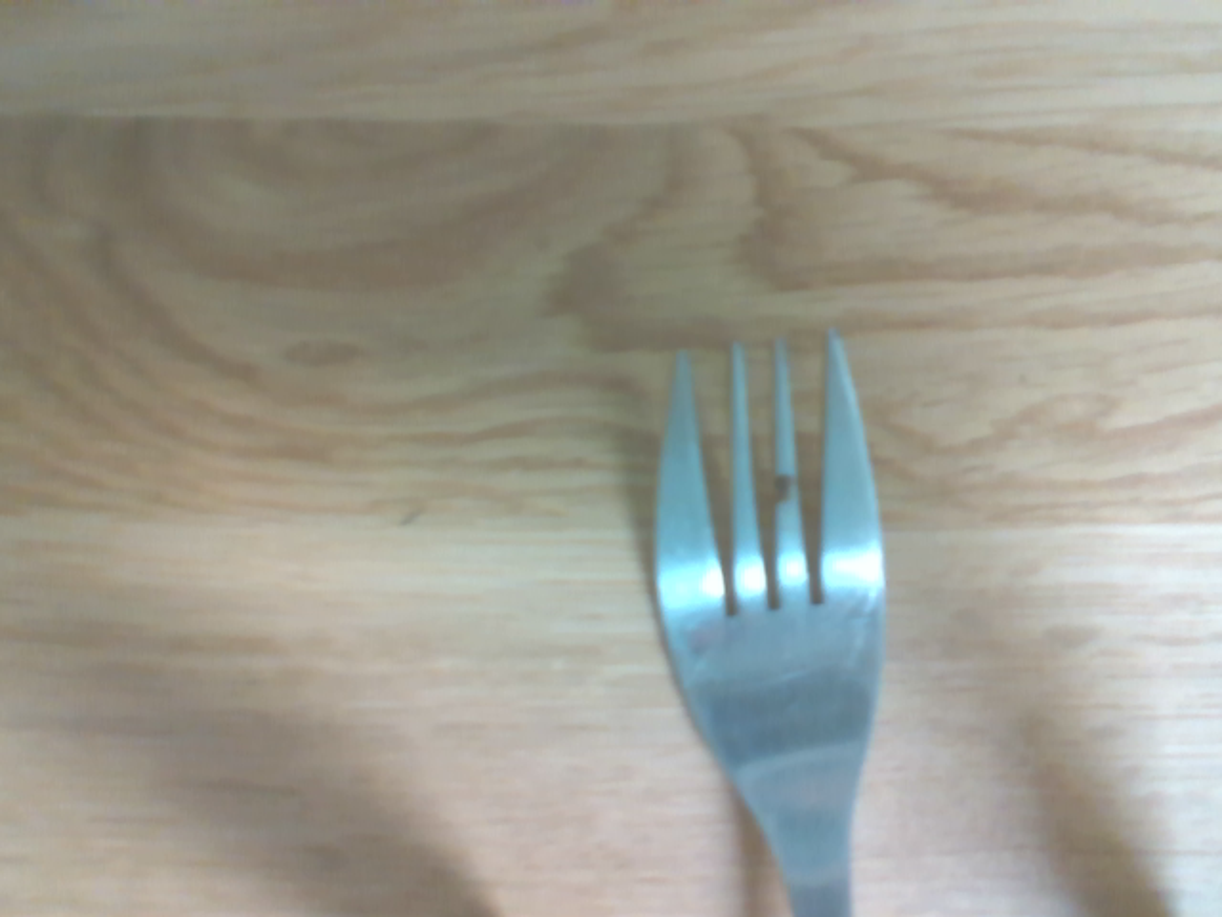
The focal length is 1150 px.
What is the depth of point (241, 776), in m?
0.15
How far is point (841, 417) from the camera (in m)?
0.15
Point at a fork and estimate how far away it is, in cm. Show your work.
Pixel: (774, 612)
Edges: (663, 637), (885, 620)
Size in the image = √((885 − 663)² + (637 − 620)²) = 223 px
Real size ≈ 2.8 cm
Distance from the camera = focal length × real size ÷ size in the image = 1150 × 2.8 ÷ 223 = 14.4 cm
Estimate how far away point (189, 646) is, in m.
0.15
